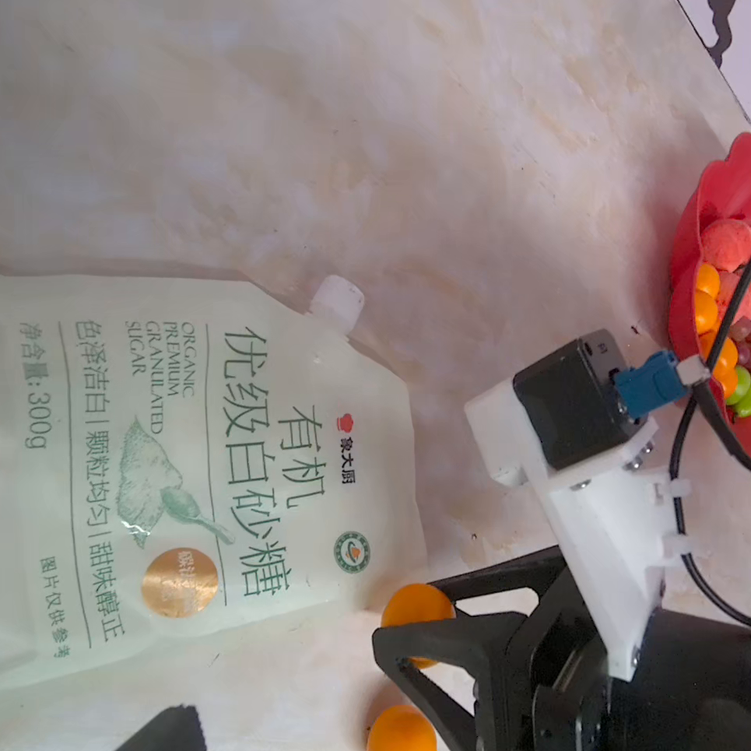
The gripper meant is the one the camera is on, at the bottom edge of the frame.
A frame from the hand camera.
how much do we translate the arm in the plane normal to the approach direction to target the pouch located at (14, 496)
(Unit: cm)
13.1 to the left and 0.1 up

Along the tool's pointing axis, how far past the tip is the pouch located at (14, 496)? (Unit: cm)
7.6

